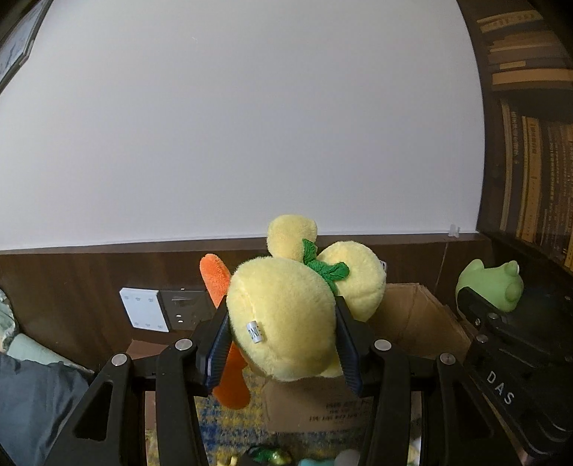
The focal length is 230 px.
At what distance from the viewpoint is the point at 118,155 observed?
0.300 m

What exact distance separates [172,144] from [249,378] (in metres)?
0.388

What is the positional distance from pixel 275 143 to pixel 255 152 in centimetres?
3.1

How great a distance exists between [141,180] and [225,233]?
17.2 centimetres

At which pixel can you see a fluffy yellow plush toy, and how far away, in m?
(281,322), 0.083 m

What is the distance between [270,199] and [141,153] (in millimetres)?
229

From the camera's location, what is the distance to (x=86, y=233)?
33.4 centimetres

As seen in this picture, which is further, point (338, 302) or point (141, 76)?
point (141, 76)

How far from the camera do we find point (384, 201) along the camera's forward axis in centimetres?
35.2

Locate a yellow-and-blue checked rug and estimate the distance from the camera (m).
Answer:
(226, 419), 0.235 m

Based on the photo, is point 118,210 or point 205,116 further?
point 118,210

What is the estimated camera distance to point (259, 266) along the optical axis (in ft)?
0.330

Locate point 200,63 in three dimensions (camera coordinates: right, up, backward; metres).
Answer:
(-0.131, 0.265, -0.266)

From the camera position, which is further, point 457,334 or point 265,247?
point 265,247

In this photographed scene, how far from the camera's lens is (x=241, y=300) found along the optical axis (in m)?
0.090

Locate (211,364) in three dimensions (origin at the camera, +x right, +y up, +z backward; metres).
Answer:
(-0.025, -0.043, -0.064)

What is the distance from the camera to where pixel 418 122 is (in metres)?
0.312

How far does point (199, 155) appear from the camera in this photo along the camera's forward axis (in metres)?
0.315

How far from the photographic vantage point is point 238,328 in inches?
3.39
